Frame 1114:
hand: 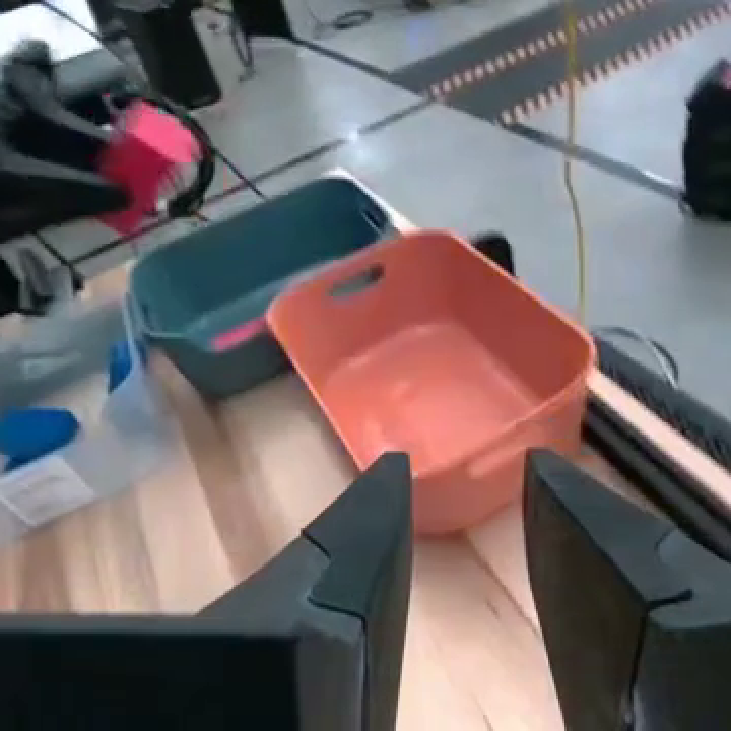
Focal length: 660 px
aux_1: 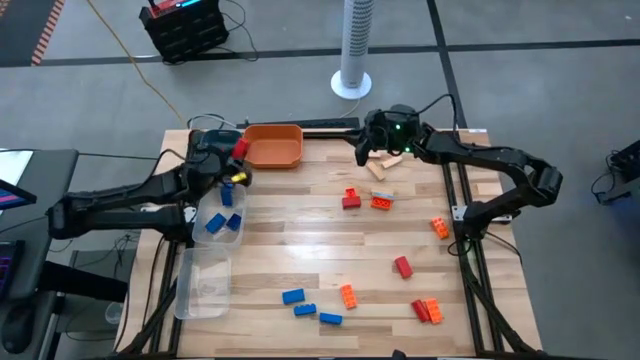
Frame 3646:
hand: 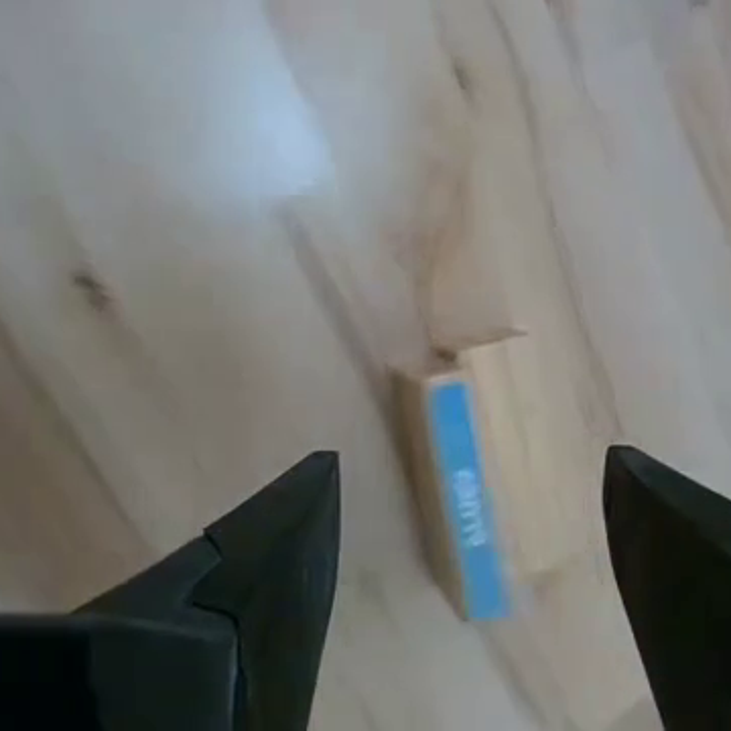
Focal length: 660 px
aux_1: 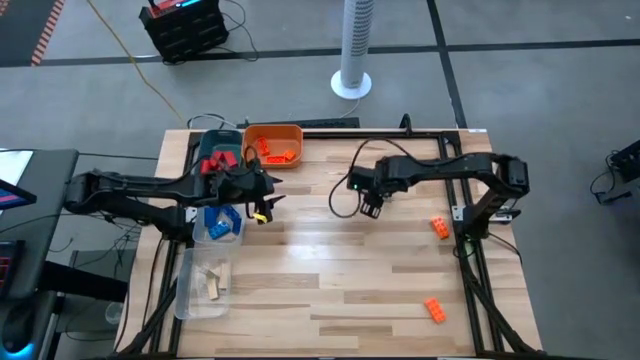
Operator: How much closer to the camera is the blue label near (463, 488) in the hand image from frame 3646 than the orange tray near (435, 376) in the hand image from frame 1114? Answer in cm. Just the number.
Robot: 29.5
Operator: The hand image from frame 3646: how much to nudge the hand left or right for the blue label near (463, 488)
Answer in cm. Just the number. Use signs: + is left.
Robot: -0.7
